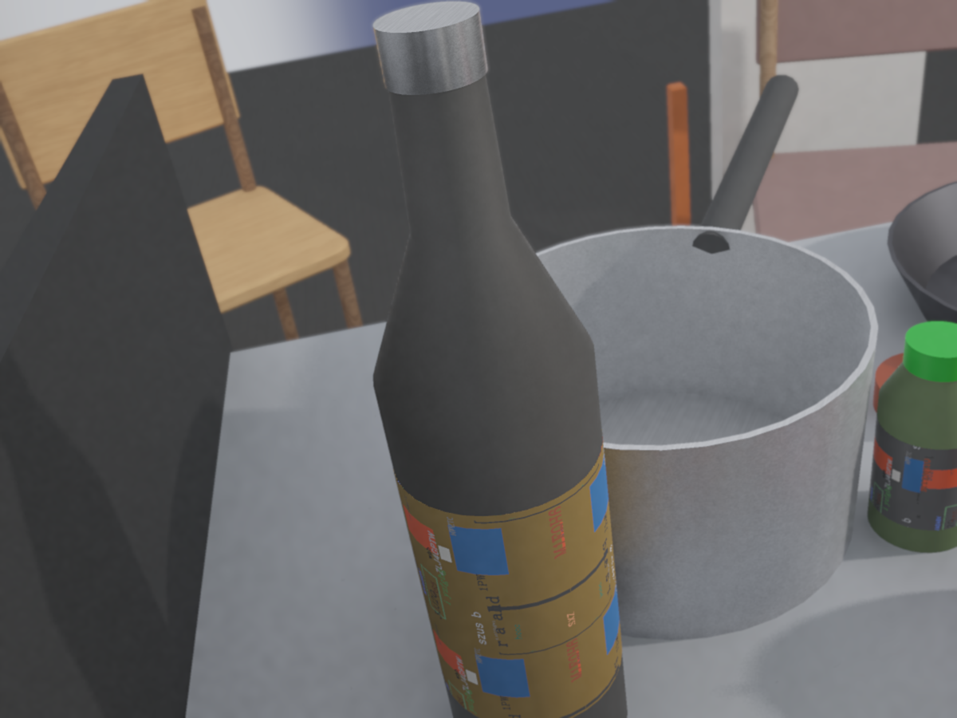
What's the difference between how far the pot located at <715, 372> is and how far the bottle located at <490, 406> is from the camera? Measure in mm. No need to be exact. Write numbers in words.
two hundred ninety millimetres
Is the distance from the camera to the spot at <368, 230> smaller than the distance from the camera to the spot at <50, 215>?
no
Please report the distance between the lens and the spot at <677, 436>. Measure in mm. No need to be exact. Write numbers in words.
five hundred seventy-six millimetres
